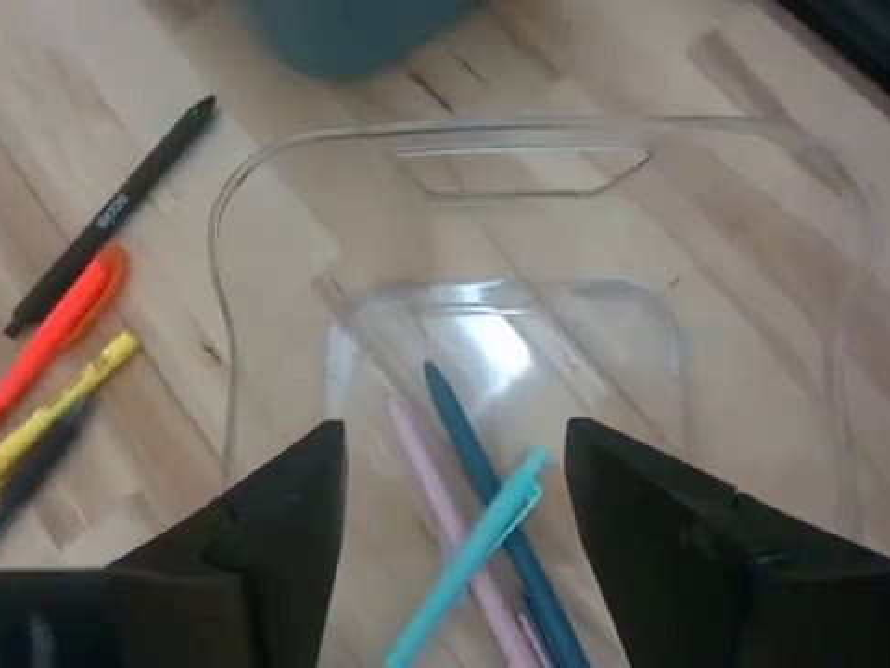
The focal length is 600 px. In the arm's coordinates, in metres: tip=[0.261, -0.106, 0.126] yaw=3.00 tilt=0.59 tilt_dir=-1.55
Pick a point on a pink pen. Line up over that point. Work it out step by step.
Pink pen: pixel (514, 641)
Going straight down, the gripper lands at: (460, 458)
Error right in the image: about 0.020 m
Error up in the image: about -0.068 m
Image right, in the arm's axes = (cos(yaw), sin(yaw)) = (cos(3.00), sin(3.00)) = (-0.990, 0.141)
Image up, in the arm's axes = (-sin(yaw), cos(yaw)) = (-0.141, -0.990)
Move = error right * image right + error up * image up = 0.020 * (-0.990, 0.141) + (-0.068) * (-0.141, -0.990) = (-0.010, 0.070) m
New position = tip + move = (0.261, -0.106) + (-0.010, 0.070) = (0.251, -0.036) m
Distance to move = sqrt((-0.010)^2 + 0.070^2) = 0.071 m
Lined up already (within 0.02 m)? 0.071 >= 0.02, so no
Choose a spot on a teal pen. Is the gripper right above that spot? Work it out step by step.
Teal pen: pixel (514, 501)
Going straight down, the gripper lands at: (460, 458)
Error right in the image: about 0.021 m
Error up in the image: about -0.016 m
Image right, in the arm's axes = (cos(yaw), sin(yaw)) = (cos(3.00), sin(3.00)) = (-0.990, 0.141)
Image up, in the arm's axes = (-sin(yaw), cos(yaw)) = (-0.141, -0.990)
Move = error right * image right + error up * image up = 0.021 * (-0.990, 0.141) + (-0.016) * (-0.141, -0.990) = (-0.019, 0.019) m
New position = tip + move = (0.261, -0.106) + (-0.019, 0.019) = (0.242, -0.087) m
Distance to move = sqrt((-0.019)^2 + 0.019^2) = 0.027 m
Lined up (within 0.02 m)? 0.027 >= 0.02, so no
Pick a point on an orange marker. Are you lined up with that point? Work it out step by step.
Orange marker: pixel (93, 290)
Going straight down, the gripper lands at: (460, 458)
Error right in the image: about -0.163 m
Error up in the image: about 0.074 m
Image right, in the arm's axes = (cos(yaw), sin(yaw)) = (cos(3.00), sin(3.00)) = (-0.990, 0.141)
Image up, in the arm's axes = (-sin(yaw), cos(yaw)) = (-0.141, -0.990)
Move = error right * image right + error up * image up = -0.163 * (-0.990, 0.141) + 0.074 * (-0.141, -0.990) = (0.151, -0.096) m
New position = tip + move = (0.261, -0.106) + (0.151, -0.096) = (0.412, -0.202) m
Distance to move = sqrt(0.151^2 + (-0.096)^2) = 0.179 m
Lined up (within 0.02 m)? 0.179 >= 0.02, so no
